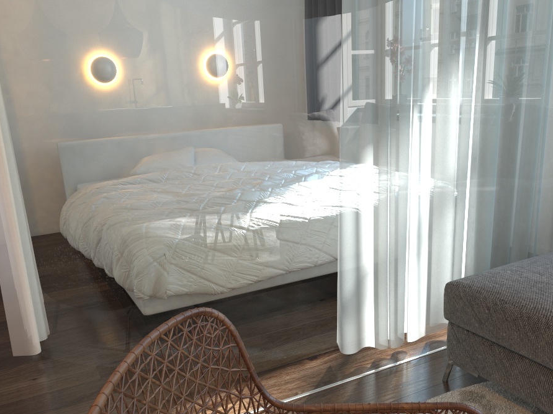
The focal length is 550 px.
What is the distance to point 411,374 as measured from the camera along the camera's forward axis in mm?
2062

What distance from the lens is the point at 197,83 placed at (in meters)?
1.60

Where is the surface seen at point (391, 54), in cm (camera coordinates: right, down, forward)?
(38, -51, 188)

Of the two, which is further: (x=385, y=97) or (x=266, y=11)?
(x=385, y=97)

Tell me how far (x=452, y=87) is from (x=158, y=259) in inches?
47.9

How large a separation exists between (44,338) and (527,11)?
2.03 m

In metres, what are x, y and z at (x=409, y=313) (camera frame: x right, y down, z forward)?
(0.53, 0.42, 2.13)

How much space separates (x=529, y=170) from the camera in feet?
7.51

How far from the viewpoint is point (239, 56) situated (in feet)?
5.38

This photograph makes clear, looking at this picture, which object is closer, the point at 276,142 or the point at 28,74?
the point at 28,74

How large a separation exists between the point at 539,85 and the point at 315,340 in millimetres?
1355

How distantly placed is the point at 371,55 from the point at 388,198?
491 mm

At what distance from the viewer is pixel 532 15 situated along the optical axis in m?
2.14

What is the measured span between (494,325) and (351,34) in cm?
103

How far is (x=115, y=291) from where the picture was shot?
1.58 metres

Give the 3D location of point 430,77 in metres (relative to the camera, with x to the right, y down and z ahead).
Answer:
(0.54, -0.45, 1.97)

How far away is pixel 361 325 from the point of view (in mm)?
2027

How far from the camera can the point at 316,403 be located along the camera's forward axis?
6.25 feet

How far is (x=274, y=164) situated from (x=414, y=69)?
24.2 inches

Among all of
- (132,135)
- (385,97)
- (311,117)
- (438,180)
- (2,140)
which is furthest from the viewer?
(438,180)

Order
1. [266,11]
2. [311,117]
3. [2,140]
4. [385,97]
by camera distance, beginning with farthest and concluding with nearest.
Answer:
[385,97] > [311,117] > [266,11] > [2,140]

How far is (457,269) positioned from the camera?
7.23 feet
